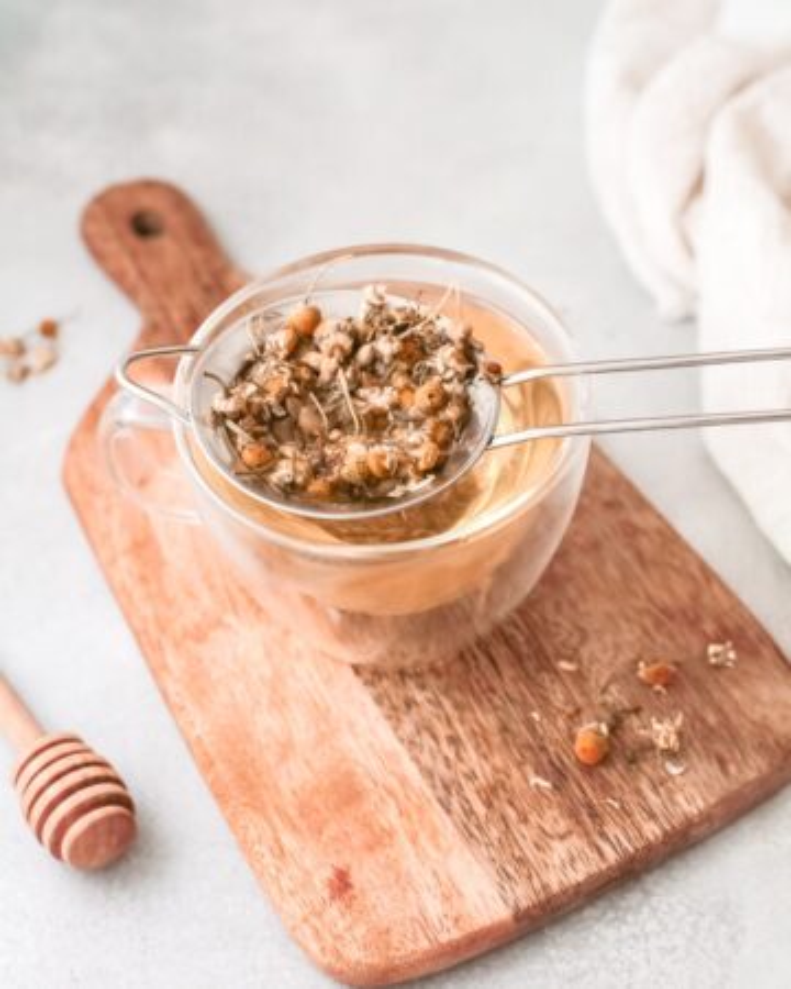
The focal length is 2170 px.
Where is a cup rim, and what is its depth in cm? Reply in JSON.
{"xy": [403, 546], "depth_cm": 52.0}
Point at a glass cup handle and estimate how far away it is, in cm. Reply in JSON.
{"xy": [130, 436], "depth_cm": 60.2}
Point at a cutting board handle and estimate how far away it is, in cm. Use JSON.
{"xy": [159, 256], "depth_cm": 68.8}
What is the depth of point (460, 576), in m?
0.54
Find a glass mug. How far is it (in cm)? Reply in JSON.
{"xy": [409, 548], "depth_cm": 51.9}
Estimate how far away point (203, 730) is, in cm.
56.5
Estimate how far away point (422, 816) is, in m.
0.54
